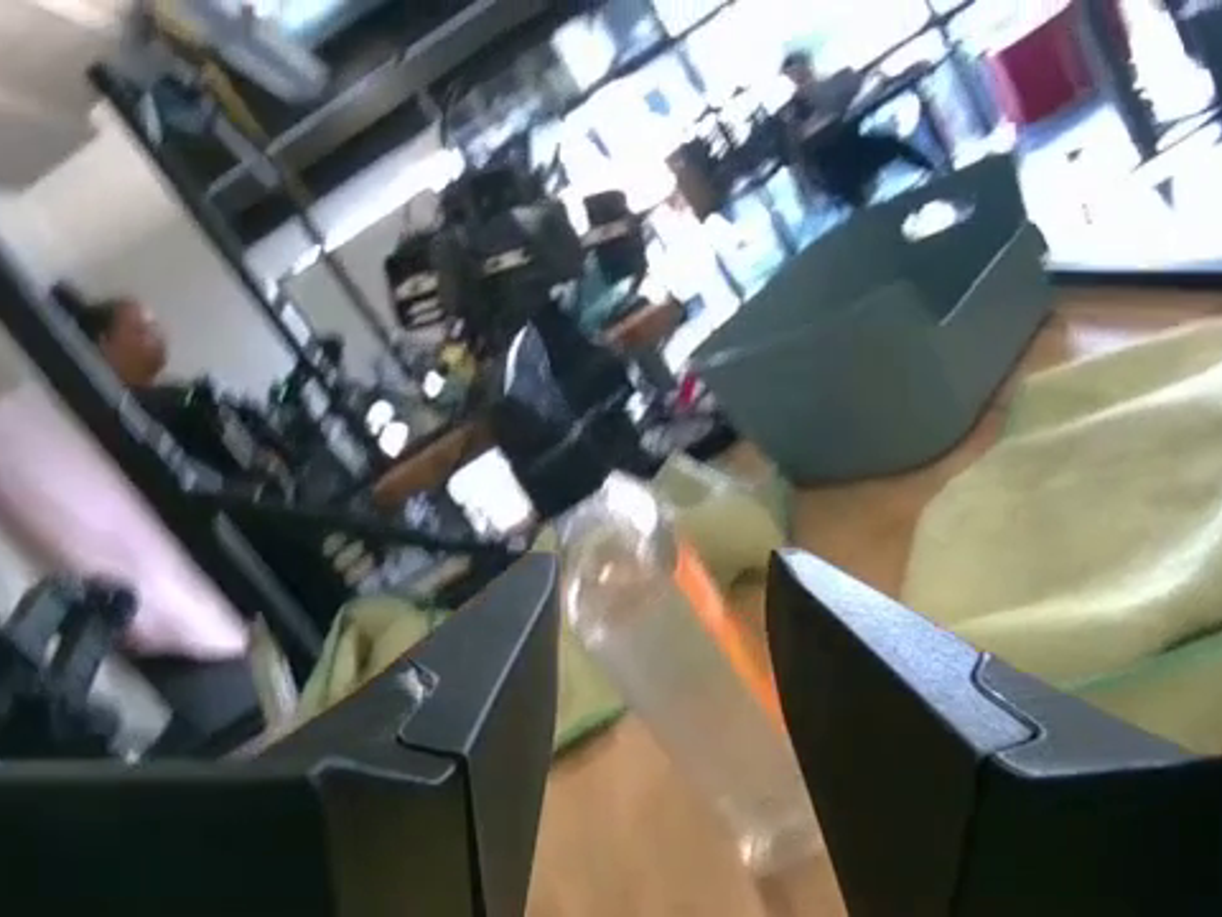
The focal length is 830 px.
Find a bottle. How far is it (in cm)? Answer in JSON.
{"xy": [645, 610], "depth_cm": 28.4}
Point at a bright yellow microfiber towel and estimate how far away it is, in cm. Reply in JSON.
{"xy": [1205, 449], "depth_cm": 32.2}
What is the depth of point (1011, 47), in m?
3.961
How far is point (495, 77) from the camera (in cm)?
439.8
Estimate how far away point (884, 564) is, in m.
0.464
